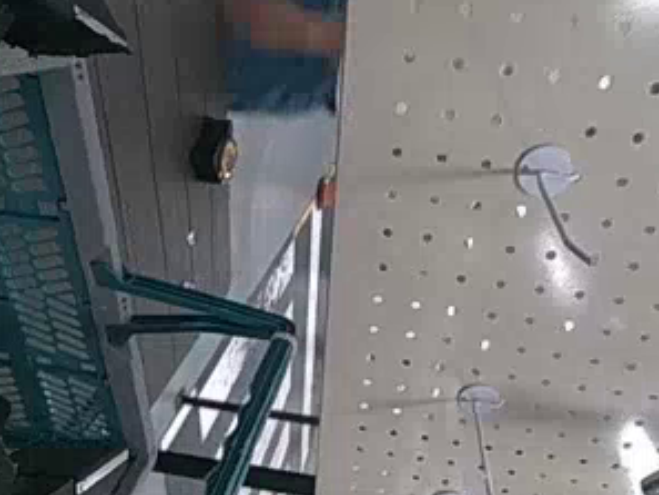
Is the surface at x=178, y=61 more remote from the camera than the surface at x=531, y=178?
Yes

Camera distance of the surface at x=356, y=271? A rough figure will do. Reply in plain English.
From the lens, the surface at x=356, y=271 is about 0.36 m away.

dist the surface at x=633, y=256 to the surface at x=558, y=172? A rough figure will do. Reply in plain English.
The surface at x=633, y=256 and the surface at x=558, y=172 are 0.08 m apart.

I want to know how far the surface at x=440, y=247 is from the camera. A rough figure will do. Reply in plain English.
From the lens, the surface at x=440, y=247 is about 0.34 m away.

